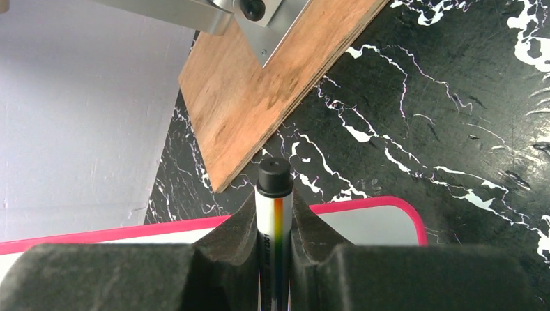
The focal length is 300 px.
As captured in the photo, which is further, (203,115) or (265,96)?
(203,115)

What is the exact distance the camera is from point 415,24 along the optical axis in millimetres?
220

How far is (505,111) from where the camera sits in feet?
0.584

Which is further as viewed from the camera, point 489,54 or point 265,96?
point 265,96

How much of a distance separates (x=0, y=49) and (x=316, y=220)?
499 mm

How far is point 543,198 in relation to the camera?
16.4cm

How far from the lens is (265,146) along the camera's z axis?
0.351 metres

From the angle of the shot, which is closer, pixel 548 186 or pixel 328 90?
pixel 548 186

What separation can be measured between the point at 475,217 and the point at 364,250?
0.196m

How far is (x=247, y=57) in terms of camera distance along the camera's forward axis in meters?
0.357

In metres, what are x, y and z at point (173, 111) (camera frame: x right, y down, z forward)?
(-0.183, -0.080, 0.550)

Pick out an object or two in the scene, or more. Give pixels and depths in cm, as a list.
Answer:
- marker [273,176]: 9.3 cm

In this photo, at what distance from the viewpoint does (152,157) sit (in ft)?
1.962

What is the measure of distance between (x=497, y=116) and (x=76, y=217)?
67.3 cm

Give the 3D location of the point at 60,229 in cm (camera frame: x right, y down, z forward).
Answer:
(-41.3, 14.3, 58.1)

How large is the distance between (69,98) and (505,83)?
21.39 inches

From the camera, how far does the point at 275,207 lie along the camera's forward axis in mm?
96

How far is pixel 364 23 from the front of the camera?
0.247m
